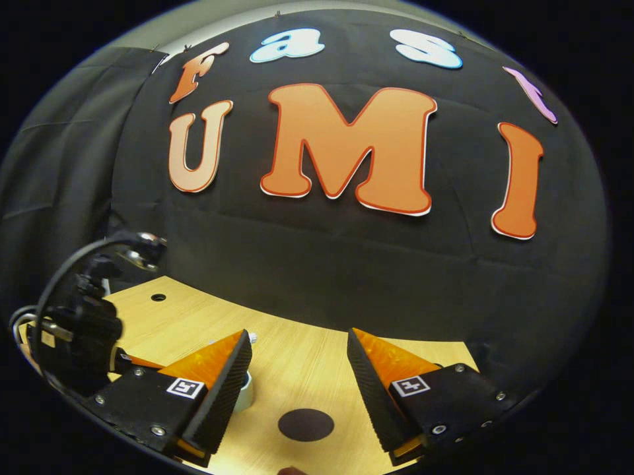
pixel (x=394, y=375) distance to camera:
0.074 m
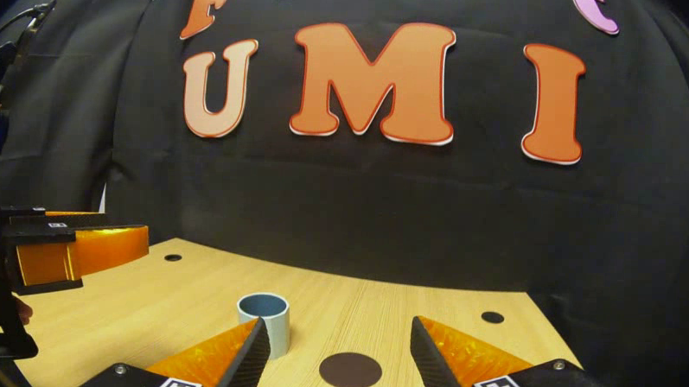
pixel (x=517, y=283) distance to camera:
0.435 m
